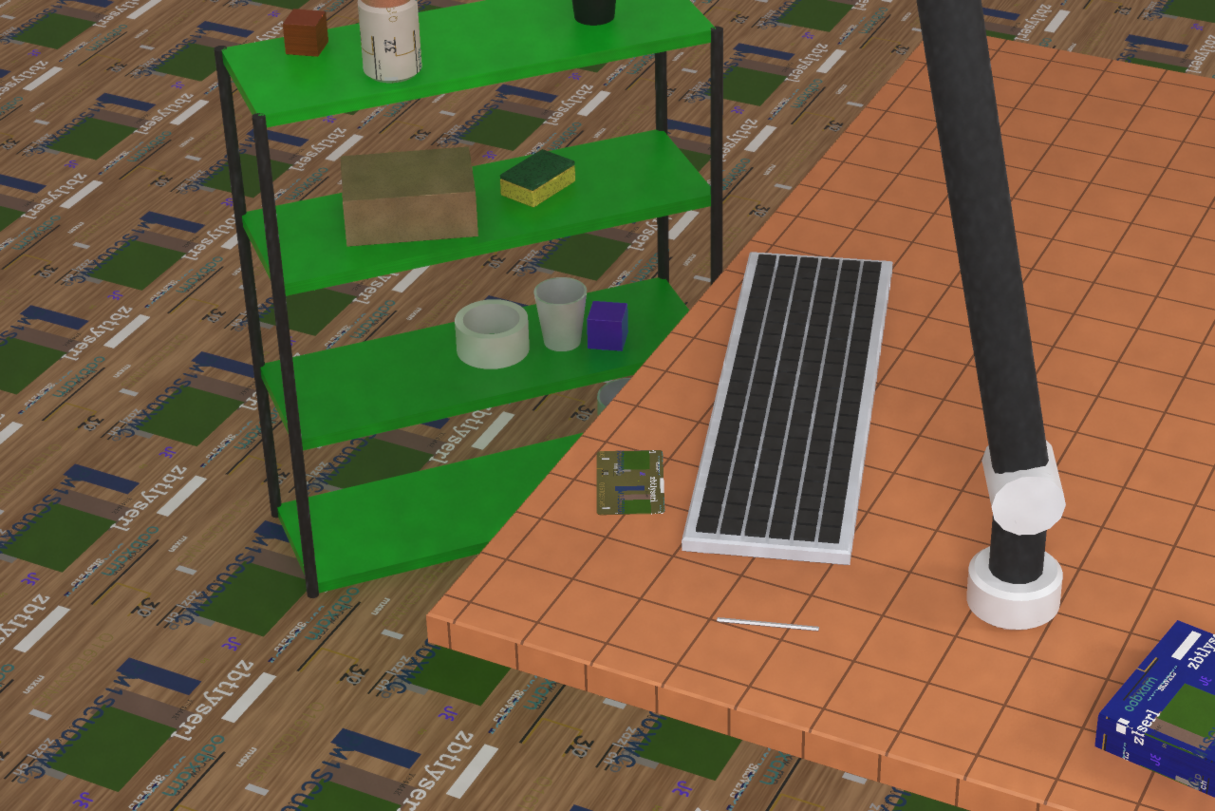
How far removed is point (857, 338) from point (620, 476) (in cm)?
26.8

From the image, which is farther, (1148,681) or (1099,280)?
(1099,280)

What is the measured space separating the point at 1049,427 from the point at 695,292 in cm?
192.7

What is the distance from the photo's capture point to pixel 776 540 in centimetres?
194.4

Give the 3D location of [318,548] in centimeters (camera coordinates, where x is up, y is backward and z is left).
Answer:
(-19.4, -343.4, 39.3)

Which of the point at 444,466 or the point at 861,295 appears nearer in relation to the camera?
the point at 861,295

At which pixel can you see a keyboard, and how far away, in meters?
(792, 411), 2.087 meters

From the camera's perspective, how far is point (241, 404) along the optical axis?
12.326 feet

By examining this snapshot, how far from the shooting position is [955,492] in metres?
2.013

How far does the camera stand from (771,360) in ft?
7.040

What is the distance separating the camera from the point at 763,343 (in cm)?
216.8

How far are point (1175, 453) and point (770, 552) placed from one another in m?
0.360

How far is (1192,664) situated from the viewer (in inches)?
70.42

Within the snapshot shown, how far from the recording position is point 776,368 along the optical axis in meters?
2.140

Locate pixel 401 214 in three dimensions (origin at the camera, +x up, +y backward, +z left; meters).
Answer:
(0.239, -3.160, 0.257)

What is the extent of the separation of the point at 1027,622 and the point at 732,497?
26.1 cm

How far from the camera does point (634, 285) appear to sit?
138.99 inches

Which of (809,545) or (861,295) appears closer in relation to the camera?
(809,545)
